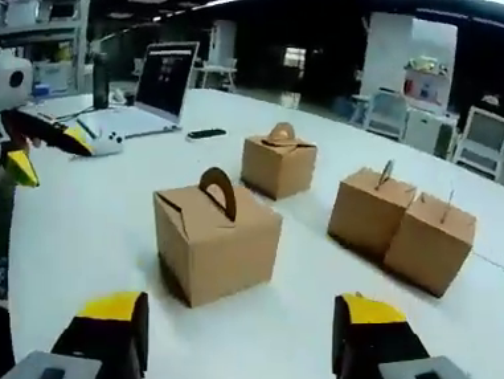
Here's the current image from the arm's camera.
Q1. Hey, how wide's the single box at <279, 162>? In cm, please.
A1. Something like 13.3 cm.

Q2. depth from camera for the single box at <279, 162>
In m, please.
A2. It's roughly 0.437 m from the lens.

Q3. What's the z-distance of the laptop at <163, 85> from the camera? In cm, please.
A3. About 86.5 cm from the camera.

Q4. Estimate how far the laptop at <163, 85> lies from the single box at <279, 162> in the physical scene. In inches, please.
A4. Roughly 23.2 in.

